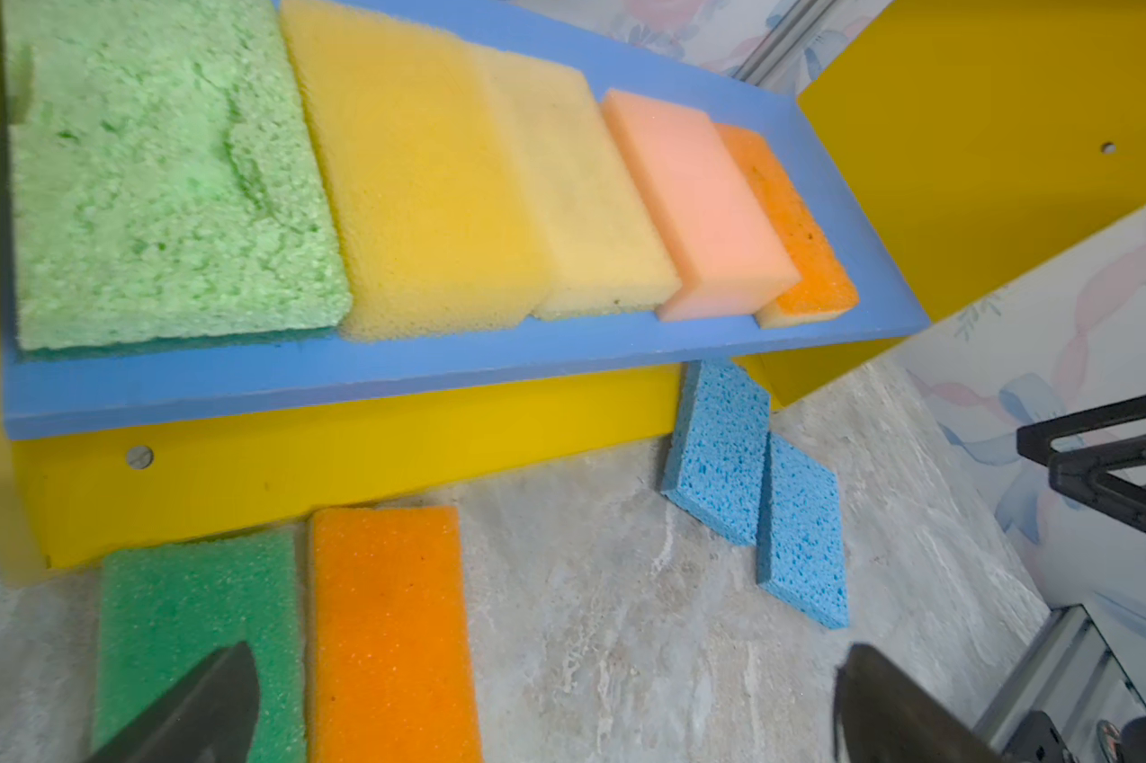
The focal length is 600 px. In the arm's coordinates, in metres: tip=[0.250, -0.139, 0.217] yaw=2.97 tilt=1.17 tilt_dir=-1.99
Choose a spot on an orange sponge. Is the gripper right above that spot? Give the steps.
Orange sponge: at (393, 723)
Going straight down, the gripper lands at: (289, 760)
Offset right in the image ~ 0.038 m
Offset up in the image ~ 0.013 m
Image right, in the arm's axes = (cos(yaw), sin(yaw)) = (cos(2.97), sin(2.97)) = (-0.985, 0.171)
Image up, in the arm's axes = (-sin(yaw), cos(yaw)) = (-0.171, -0.985)
Move = offset right * image right + offset up * image up = 0.038 * (-0.985, 0.171) + 0.013 * (-0.171, -0.985) = (-0.040, -0.006) m
Target = tip + move = (0.250, -0.139) + (-0.040, -0.006) = (0.210, -0.145) m
Distance to move = sqrt((-0.040)**2 + (-0.006)**2) = 0.040 m
Lined up (within 0.02 m)? 0.040 >= 0.02, so no
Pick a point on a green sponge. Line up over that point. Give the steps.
Green sponge: at (172, 210)
Going straight down, the gripper lands at: (289, 760)
Offset right in the image ~ -0.080 m
Offset up in the image ~ 0.098 m
Image right, in the arm's axes = (cos(yaw), sin(yaw)) = (cos(2.97), sin(2.97)) = (-0.985, 0.171)
Image up, in the arm's axes = (-sin(yaw), cos(yaw)) = (-0.171, -0.985)
Move = offset right * image right + offset up * image up = -0.080 * (-0.985, 0.171) + 0.098 * (-0.171, -0.985) = (0.062, -0.110) m
Target = tip + move = (0.250, -0.139) + (0.062, -0.110) = (0.312, -0.249) m
Distance to move = sqrt(0.062**2 + (-0.110)**2) = 0.126 m
Already lined up (within 0.02 m)? 0.126 >= 0.02, so no
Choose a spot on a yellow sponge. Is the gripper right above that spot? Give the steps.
Yellow sponge: at (447, 266)
Going straight down, the gripper lands at: (289, 760)
Offset right in the image ~ -0.009 m (measured in the arm's xy plane; from this camera angle, the point appears right of the landing spot)
Offset up in the image ~ 0.108 m
Image right, in the arm's axes = (cos(yaw), sin(yaw)) = (cos(2.97), sin(2.97)) = (-0.985, 0.171)
Image up, in the arm's axes = (-sin(yaw), cos(yaw)) = (-0.171, -0.985)
Move = offset right * image right + offset up * image up = -0.009 * (-0.985, 0.171) + 0.108 * (-0.171, -0.985) = (-0.010, -0.108) m
Target = tip + move = (0.250, -0.139) + (-0.010, -0.108) = (0.240, -0.247) m
Distance to move = sqrt((-0.010)**2 + (-0.108)**2) = 0.108 m
Lined up (within 0.02 m)? 0.108 >= 0.02, so no
